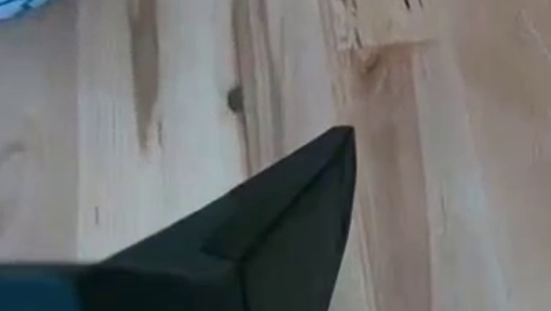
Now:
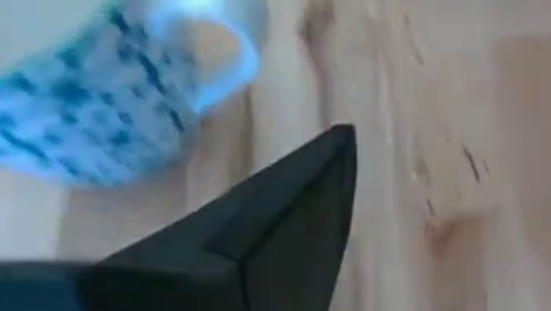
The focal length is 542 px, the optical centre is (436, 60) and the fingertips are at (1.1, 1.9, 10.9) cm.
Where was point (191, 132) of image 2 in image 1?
out of view
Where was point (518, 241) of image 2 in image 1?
[453, 73]
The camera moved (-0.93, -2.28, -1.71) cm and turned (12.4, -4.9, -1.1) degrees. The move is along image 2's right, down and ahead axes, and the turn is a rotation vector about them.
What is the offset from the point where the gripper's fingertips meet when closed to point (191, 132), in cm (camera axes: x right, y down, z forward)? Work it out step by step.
In image 1: out of view, so can't triangulate
Depth: about 20.4 cm
Right of the camera = (x - centre x) * depth / focal length = (191 - 436) * 20.4 / 542 = -9.2 cm
Down from the camera = (y - centre y) * depth / focal length = (132 - 60) * 20.4 / 542 = 2.7 cm
From the fingertips = (right, down, depth) - fingertips = (-9.2, 2.7, 20.4) - (1.1, 1.9, 10.9) = (-10.3, 0.8, 9.5) cm
Between the fingers? no
